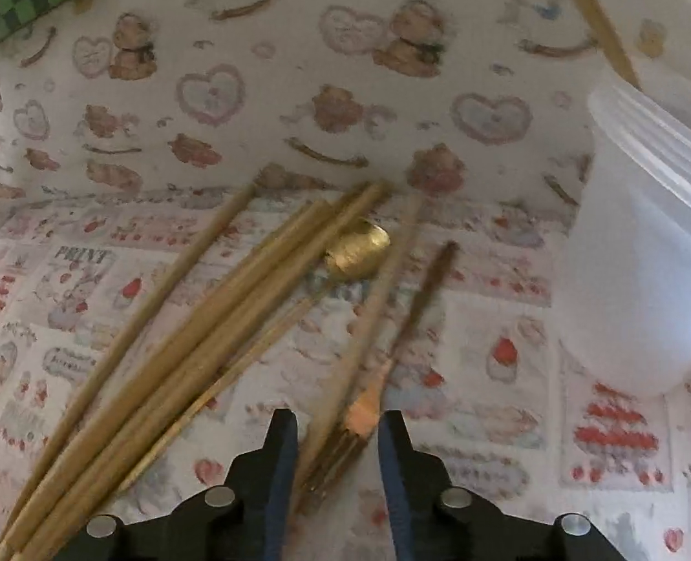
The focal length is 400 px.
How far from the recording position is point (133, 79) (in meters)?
0.166

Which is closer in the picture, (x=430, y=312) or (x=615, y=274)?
(x=615, y=274)

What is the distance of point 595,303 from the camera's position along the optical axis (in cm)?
12.1

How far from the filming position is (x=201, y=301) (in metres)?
0.169

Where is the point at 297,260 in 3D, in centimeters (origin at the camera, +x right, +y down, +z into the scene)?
(-2.2, -0.9, 17.8)

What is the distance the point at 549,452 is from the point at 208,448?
0.122 metres

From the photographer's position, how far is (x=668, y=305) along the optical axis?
0.297 ft

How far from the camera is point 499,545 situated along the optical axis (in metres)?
0.059

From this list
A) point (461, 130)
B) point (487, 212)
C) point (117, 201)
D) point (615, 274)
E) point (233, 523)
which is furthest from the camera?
point (117, 201)

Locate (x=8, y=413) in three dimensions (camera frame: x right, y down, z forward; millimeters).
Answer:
(-169, 61, 136)

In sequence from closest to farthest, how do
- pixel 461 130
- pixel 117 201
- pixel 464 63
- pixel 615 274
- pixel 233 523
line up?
pixel 233 523
pixel 615 274
pixel 464 63
pixel 461 130
pixel 117 201

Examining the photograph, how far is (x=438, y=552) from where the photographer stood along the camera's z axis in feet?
0.206

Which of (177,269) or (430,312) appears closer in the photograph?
(430,312)

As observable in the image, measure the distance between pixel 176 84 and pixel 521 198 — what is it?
0.188 meters

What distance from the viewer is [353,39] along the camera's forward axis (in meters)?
0.148

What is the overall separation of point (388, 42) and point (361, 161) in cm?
6.6

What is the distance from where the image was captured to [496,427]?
125 mm

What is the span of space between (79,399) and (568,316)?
20.9 centimetres

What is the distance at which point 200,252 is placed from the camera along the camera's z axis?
194 mm

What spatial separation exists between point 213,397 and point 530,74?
0.186 m

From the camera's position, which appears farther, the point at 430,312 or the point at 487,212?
the point at 487,212

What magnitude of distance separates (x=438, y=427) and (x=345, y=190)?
13.3 cm

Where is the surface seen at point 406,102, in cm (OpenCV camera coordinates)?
(2.8, -8.2, 16.8)
